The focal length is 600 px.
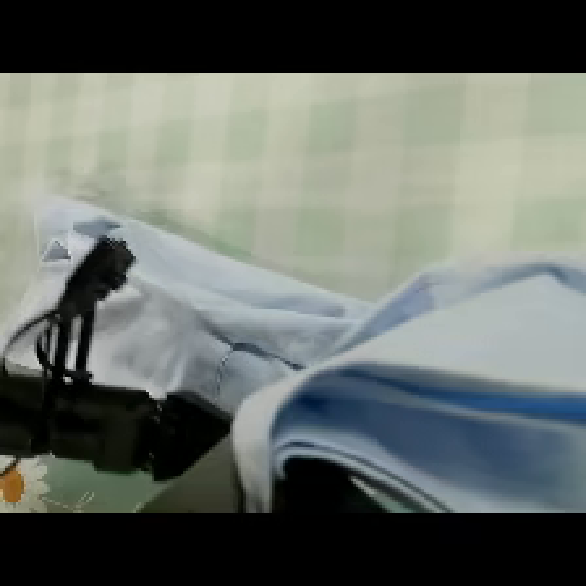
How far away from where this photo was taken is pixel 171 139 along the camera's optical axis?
538 millimetres

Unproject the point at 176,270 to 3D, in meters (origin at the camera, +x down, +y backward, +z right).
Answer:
(-0.047, -0.514, -0.067)

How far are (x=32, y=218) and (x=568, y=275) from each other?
20.36 inches

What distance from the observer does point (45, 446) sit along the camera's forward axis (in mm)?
432

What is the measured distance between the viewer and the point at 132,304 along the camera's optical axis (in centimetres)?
52.9

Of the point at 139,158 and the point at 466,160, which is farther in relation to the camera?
the point at 139,158

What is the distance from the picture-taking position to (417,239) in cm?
40.6

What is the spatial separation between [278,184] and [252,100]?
80 mm

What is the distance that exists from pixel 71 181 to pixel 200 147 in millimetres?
166

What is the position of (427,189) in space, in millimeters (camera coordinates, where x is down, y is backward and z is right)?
(-92, -405, 117)

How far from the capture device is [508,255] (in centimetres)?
37.3

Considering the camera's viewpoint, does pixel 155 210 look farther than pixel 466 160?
Yes

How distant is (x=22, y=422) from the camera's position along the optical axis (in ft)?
1.42

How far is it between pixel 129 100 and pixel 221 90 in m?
0.11

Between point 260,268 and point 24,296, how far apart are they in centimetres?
30.0

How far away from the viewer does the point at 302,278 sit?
0.45m

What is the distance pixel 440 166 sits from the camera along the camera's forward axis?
40.2 centimetres

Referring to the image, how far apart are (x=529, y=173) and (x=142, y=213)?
0.33 meters

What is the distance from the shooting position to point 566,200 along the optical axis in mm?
358

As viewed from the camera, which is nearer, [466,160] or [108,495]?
[466,160]

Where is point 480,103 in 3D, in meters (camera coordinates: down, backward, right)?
(-0.145, -0.391, 0.147)
